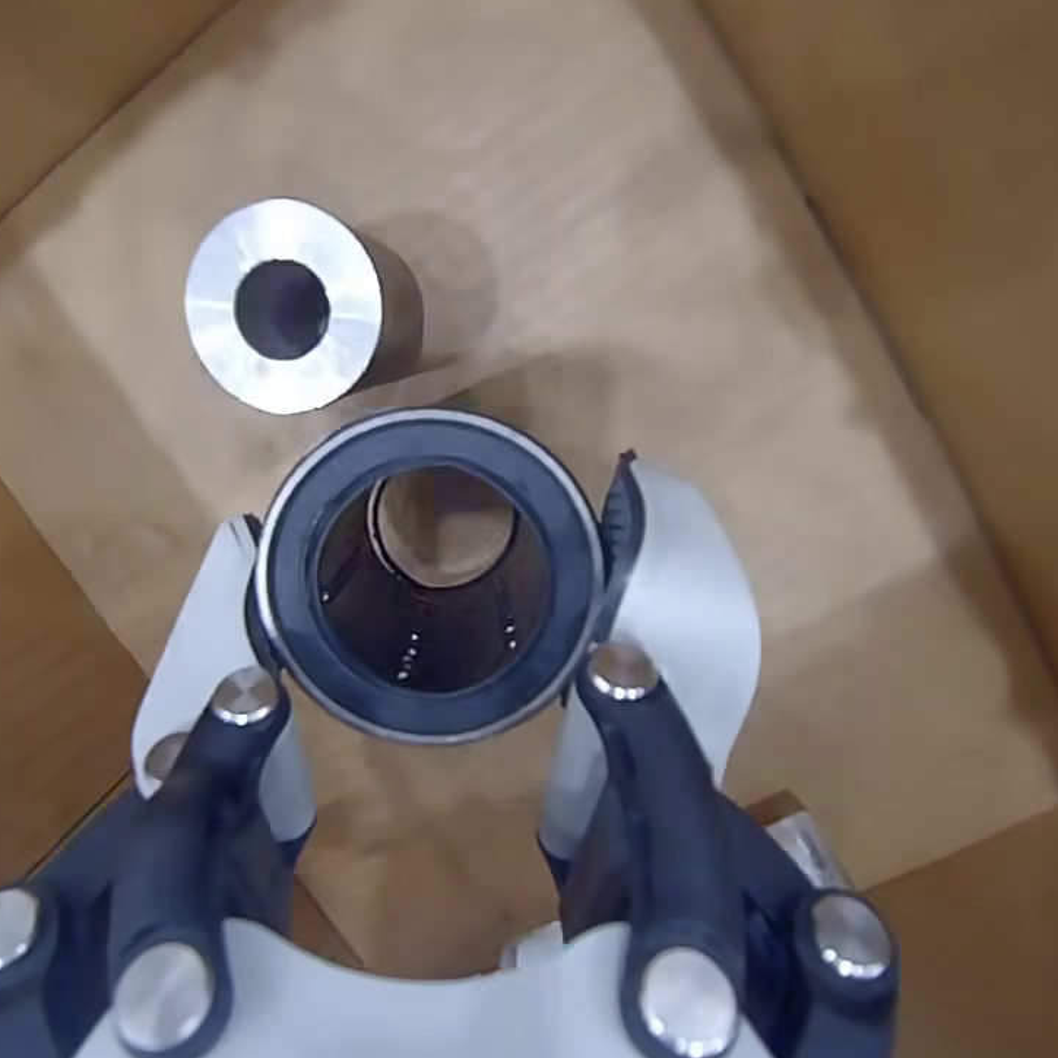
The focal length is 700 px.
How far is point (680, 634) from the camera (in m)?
0.09
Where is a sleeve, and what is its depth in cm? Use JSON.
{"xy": [423, 653], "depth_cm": 11.5}
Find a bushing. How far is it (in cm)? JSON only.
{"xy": [298, 306], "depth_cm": 13.9}
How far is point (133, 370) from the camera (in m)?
0.18
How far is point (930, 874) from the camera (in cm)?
17.5
